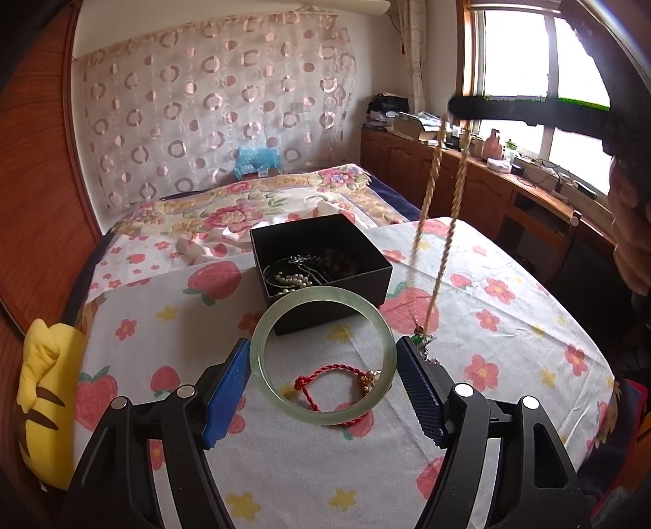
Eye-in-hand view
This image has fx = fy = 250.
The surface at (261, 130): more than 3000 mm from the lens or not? nope
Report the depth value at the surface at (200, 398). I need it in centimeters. 6.9 cm
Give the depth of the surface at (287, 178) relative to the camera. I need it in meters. 1.293 m
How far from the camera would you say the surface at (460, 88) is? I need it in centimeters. 128.3 cm
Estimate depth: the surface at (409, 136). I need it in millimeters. 1544 mm
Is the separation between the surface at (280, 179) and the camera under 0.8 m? nope
